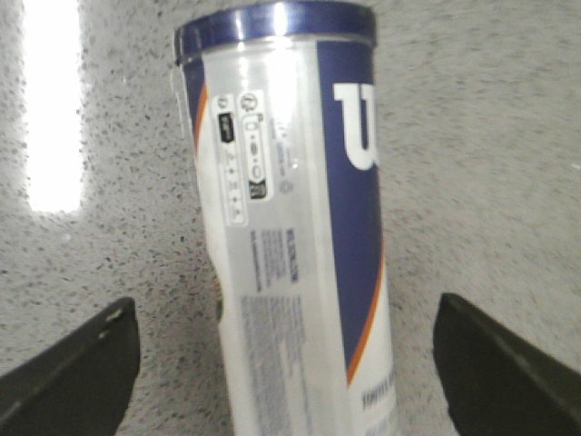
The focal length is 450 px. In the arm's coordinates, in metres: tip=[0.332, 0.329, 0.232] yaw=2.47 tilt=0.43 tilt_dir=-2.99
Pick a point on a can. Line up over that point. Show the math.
Can: pixel (290, 227)
Where the gripper would land: (299, 330)
Offset right in the image ≈ -0.005 m
Offset up in the image ≈ 0.028 m
Image right, in the arm's axes = (cos(yaw), sin(yaw)) = (cos(2.47), sin(2.47)) = (-0.783, 0.622)
Image up, in the arm's axes = (-sin(yaw), cos(yaw)) = (-0.622, -0.783)
Move = offset right × image right + offset up × image up = -0.005 × (-0.783, 0.622) + 0.028 × (-0.622, -0.783) = (-0.014, -0.025) m
Target = tip + move = (0.332, 0.329) + (-0.014, -0.025) = (0.318, 0.304) m
Distance to move = √((-0.014)² + (-0.025)²) = 0.029 m
Lined up to begin with (within 0.02 m)? 0.029 ≥ 0.02, so no
